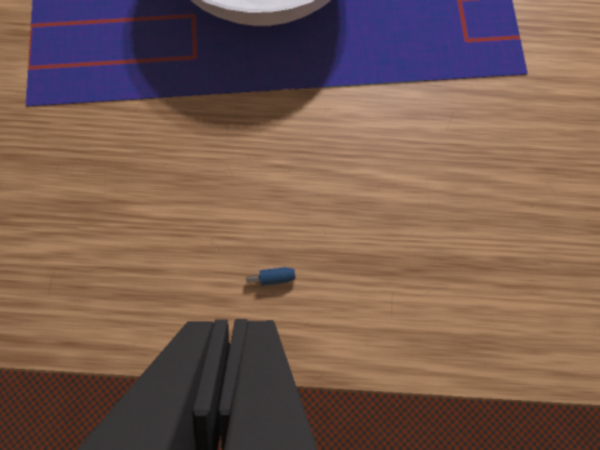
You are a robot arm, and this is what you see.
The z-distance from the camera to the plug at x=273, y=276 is 36.8 centimetres.
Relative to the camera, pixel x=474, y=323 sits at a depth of 37.5 centimetres.
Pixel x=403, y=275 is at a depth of 38.3 centimetres.
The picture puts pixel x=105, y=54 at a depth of 42.3 centimetres.
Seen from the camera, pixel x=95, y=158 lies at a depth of 40.2 centimetres.
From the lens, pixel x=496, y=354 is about 36.9 centimetres away.
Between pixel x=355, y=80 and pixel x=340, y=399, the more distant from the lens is pixel x=340, y=399.
